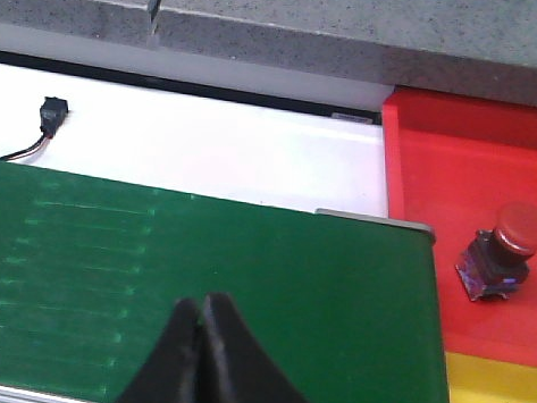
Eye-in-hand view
the red button depth along approach from the fingertips ... 236 mm
side shift to align with the small black connector at (53, 112) ... 135 mm left
the small black connector at (53, 112) ahead of fingertips along the tool axis ... 395 mm
